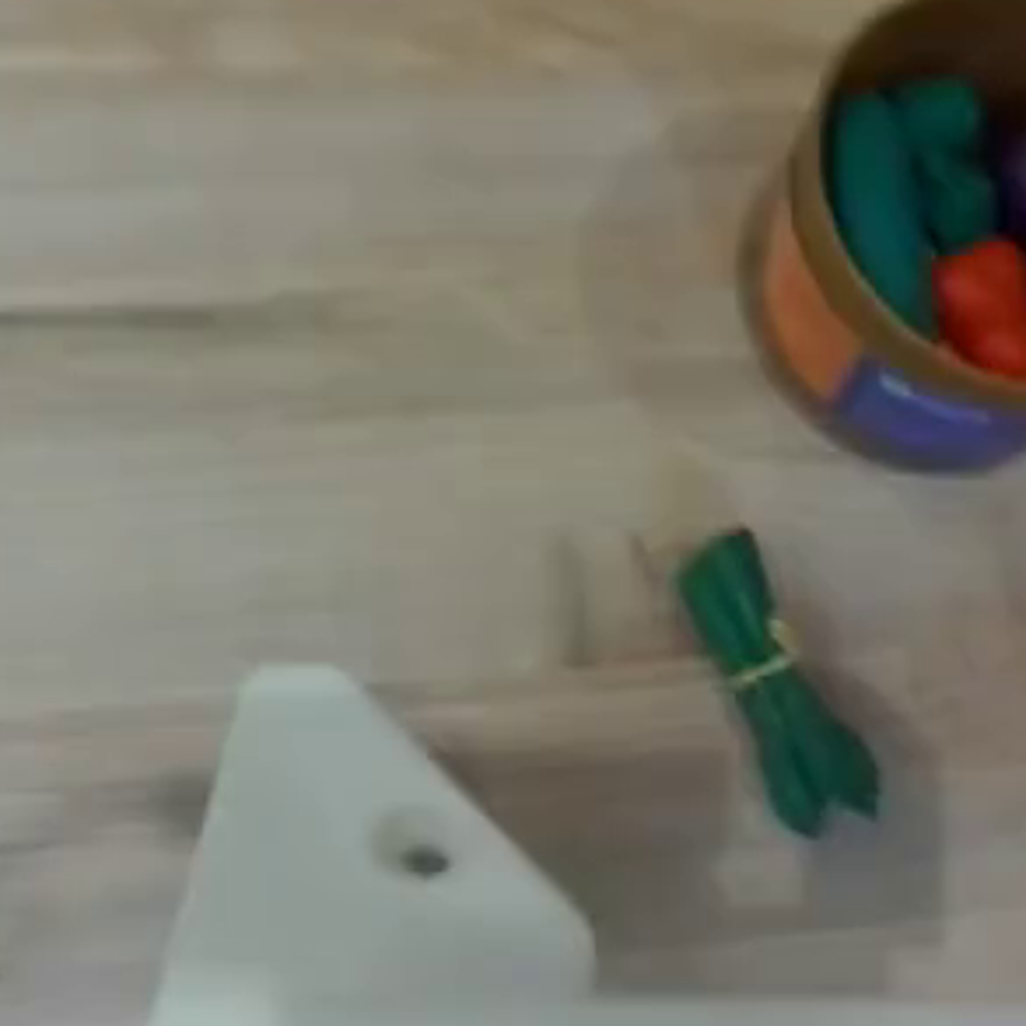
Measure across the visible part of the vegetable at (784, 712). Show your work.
Physical size ≈ 9.9 cm
Edge pixels: (701, 545), (836, 814)
Size in the image = √((836 - 701)² + (814 - 545)²) = 301 px
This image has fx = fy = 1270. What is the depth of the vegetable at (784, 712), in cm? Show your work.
Distance = focal length × physical size / size in the image = 1270 × 9.9 / 301 = 41.8 cm
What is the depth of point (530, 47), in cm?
51.5
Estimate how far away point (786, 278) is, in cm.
43.5
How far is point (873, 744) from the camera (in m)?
0.425
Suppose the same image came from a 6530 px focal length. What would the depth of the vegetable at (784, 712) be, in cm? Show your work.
Distance = focal length × physical size / size in the image = 6530 × 9.9 / 301 = 214.8 cm
